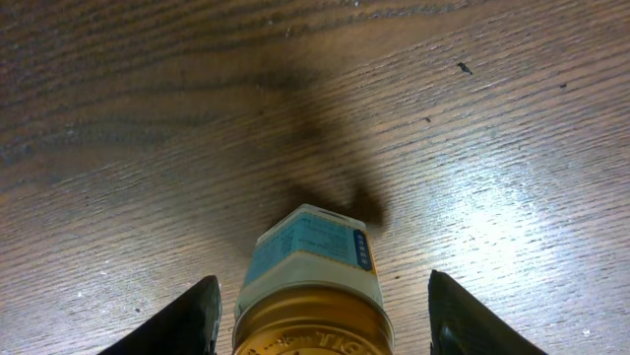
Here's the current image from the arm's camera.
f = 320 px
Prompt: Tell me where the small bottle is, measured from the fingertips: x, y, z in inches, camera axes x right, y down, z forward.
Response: 0.0, -0.2, -1.0

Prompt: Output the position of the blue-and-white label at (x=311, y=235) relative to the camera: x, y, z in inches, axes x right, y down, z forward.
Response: 0.0, 0.7, 3.6

